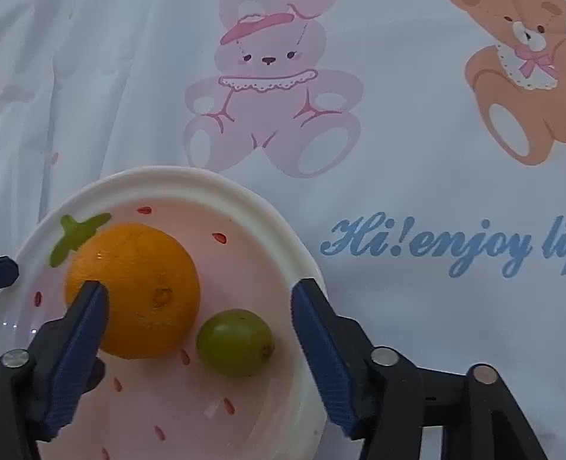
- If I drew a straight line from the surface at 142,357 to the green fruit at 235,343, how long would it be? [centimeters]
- 4.2 cm.
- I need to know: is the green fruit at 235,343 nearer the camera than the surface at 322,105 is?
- Yep.
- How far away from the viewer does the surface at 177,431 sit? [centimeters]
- 15.6 cm.
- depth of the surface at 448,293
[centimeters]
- 14.0 cm.
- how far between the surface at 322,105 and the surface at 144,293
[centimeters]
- 13.1 cm.
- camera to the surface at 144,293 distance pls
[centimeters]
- 13.5 cm.
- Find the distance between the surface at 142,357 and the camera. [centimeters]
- 14.4 cm.
